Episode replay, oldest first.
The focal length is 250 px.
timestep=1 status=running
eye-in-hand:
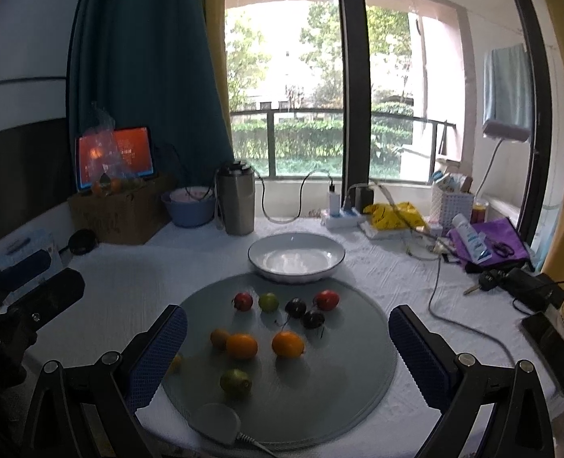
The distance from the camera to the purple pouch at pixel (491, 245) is 39.3 cm.
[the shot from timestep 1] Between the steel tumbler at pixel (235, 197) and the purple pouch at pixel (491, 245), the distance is 59.1 cm.
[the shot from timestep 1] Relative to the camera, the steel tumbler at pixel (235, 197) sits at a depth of 55.4 cm.
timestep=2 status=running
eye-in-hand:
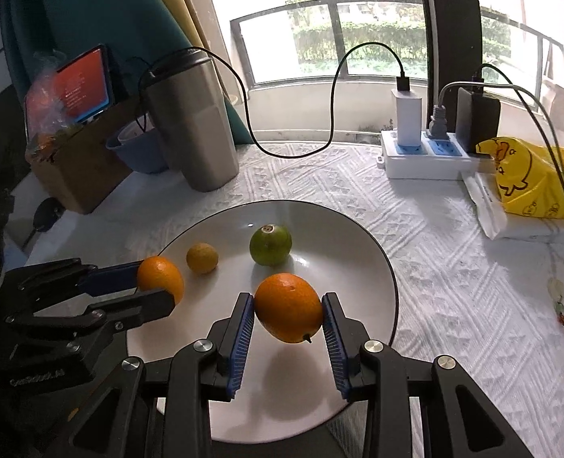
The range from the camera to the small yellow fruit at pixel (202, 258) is 18.2 cm.
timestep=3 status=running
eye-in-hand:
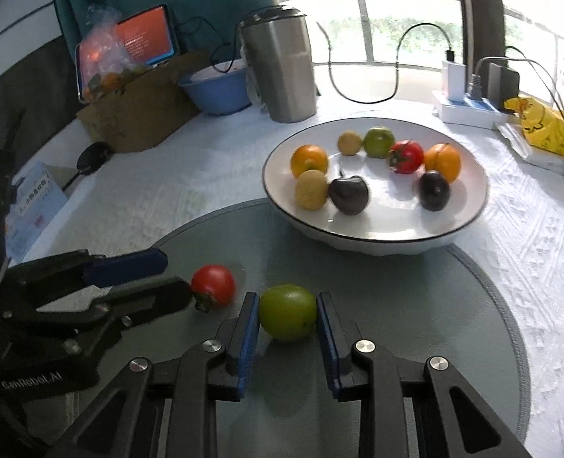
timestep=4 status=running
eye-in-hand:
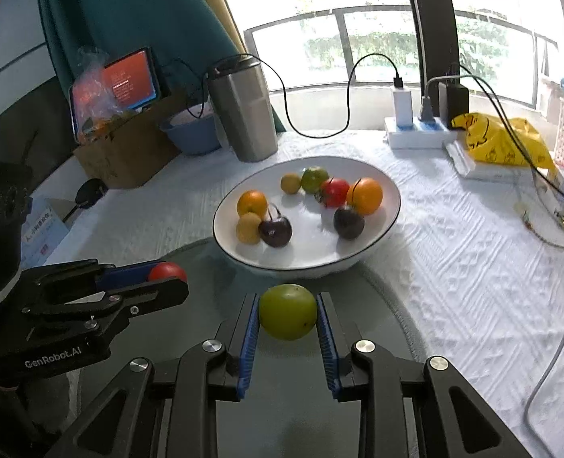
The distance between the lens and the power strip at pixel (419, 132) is 29.5 cm.
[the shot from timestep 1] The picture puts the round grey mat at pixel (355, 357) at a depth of 25.7 cm.
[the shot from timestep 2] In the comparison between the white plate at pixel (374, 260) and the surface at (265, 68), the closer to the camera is the white plate at pixel (374, 260).
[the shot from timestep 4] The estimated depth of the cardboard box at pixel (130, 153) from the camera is 40.2 cm.
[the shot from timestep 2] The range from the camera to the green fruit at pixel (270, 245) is 17.0 cm.
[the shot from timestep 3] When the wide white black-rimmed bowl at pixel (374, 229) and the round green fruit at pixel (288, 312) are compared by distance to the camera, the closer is the round green fruit.
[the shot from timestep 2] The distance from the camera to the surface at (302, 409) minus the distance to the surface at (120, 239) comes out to -17.0 cm.
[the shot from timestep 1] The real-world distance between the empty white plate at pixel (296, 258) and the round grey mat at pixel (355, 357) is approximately 24.9 cm.
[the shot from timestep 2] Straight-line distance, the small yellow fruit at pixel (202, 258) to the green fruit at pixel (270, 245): 5.6 cm.
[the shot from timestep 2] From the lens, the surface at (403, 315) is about 13.9 cm away.
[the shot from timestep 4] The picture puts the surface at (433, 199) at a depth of 22.7 cm.
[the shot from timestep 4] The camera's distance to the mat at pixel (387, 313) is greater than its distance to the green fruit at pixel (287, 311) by 4.9 cm.
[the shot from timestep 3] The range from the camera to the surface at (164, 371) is 6.7 cm.
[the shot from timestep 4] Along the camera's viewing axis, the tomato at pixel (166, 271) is 15.4 cm out.
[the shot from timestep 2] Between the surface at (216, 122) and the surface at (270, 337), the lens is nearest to the surface at (270, 337).
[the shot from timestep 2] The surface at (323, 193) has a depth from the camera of 24.7 cm.
